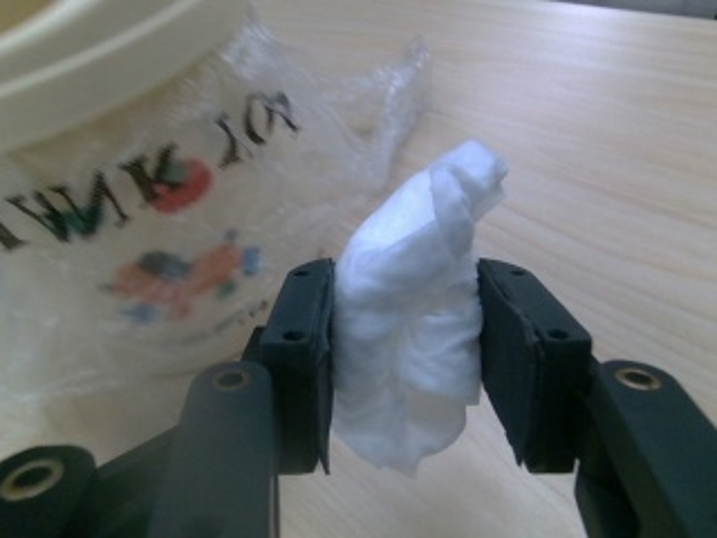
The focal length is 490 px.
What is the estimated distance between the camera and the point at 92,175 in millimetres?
140

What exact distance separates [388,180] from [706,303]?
16.8 cm

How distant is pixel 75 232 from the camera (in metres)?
0.15

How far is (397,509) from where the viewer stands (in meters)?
0.17

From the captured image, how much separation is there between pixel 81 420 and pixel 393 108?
22.8 cm

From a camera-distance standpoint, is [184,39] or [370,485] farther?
[370,485]

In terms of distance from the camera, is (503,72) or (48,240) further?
(503,72)

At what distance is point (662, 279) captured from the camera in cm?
20.6

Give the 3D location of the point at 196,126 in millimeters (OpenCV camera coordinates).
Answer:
(-50, -44, 150)

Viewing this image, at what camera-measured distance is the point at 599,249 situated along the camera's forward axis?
22.2 cm

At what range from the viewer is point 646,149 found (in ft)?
0.86

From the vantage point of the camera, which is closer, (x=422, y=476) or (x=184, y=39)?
(x=184, y=39)

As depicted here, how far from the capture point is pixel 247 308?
206mm

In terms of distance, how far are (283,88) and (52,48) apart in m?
0.07

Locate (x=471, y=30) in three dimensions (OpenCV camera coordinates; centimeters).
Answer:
(9.2, -19.4, 39.3)

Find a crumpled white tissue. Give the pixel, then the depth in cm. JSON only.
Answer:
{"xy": [411, 326], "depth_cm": 9.5}

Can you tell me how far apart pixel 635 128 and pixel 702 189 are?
2.28 inches

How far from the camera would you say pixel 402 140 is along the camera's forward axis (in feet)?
1.00
